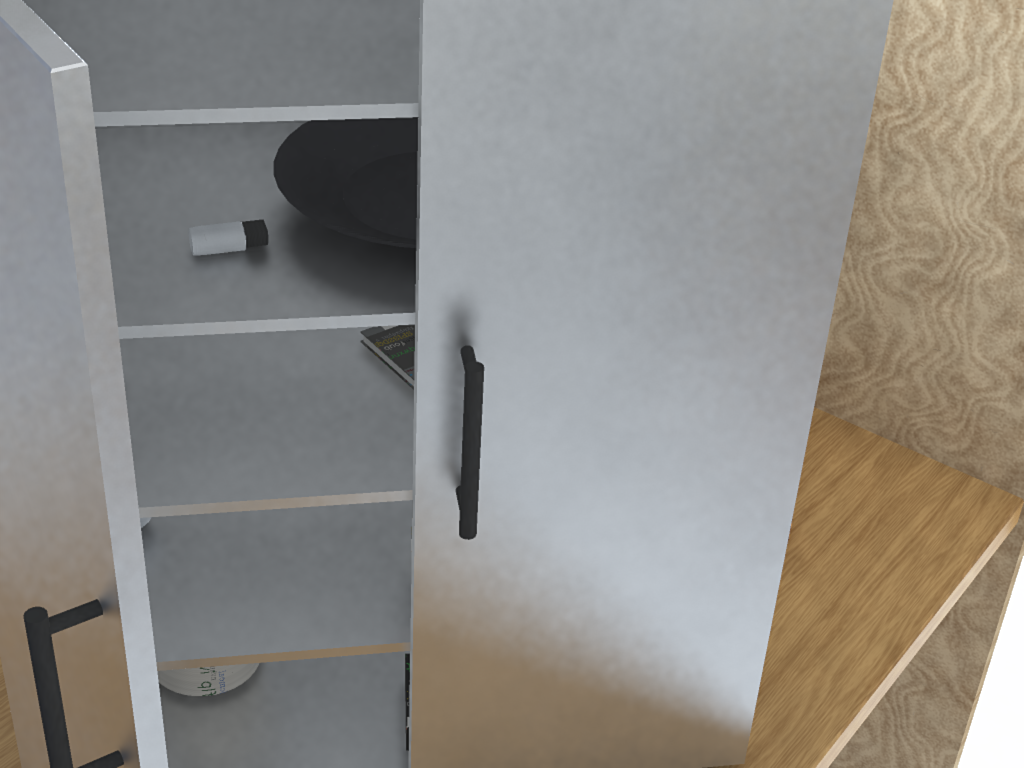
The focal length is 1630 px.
the plug seen at 227,237 depth ... 984 mm.
relative depth pixel 805,731 wrt pixel 32,745 ... 204 mm.
shallower of pixel 784,349 and pixel 1004,31 ... Pixel 784,349.
pixel 90,67 depth (from camera) ... 887 mm.
pixel 183,684 depth value ... 1224 mm.
